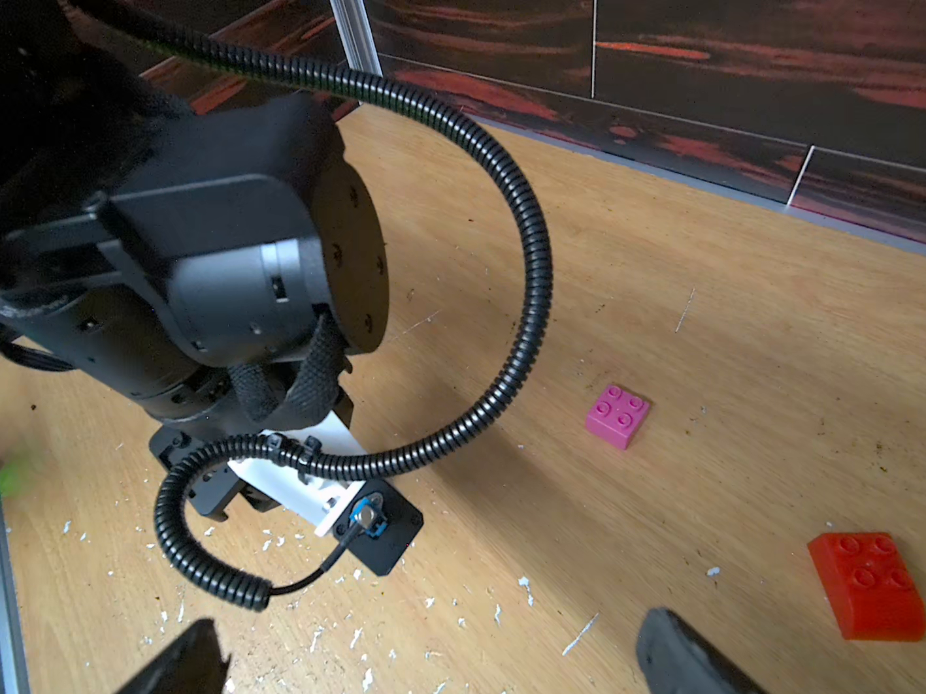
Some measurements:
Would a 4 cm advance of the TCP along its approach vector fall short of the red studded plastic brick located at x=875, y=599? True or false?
true
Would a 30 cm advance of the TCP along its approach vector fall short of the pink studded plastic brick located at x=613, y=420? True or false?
false
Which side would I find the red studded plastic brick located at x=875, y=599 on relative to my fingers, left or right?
Hmm, right.
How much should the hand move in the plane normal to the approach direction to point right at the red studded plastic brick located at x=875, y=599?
To line the gripper up with the red studded plastic brick located at x=875, y=599 in its own frame, it should move 23.0 cm right and 10.2 cm down.
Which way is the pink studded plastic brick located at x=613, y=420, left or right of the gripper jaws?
I'm going with right.
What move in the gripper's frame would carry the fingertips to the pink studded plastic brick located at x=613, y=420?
It's 13.4 cm right, 6.9 cm down and 20.6 cm forward in the gripper's frame.
